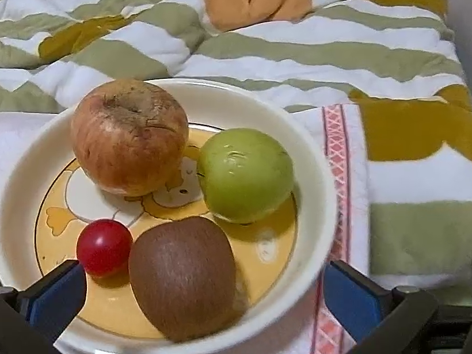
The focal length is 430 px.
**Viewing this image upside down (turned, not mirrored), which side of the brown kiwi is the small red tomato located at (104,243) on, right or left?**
right

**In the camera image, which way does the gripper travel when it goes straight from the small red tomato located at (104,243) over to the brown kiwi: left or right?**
right

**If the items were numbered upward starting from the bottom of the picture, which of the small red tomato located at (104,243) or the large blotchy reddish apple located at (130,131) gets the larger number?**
the large blotchy reddish apple

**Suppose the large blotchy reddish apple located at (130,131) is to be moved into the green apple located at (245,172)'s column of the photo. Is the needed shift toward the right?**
yes

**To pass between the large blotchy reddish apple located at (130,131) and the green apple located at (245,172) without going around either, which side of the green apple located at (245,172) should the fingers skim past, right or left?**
left

